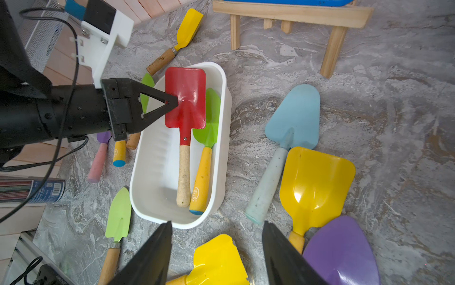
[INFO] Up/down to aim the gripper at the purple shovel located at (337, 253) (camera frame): Down.
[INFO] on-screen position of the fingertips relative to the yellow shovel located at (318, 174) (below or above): Below.
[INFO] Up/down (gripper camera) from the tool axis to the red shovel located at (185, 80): Up.
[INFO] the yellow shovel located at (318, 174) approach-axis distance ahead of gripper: 4in.
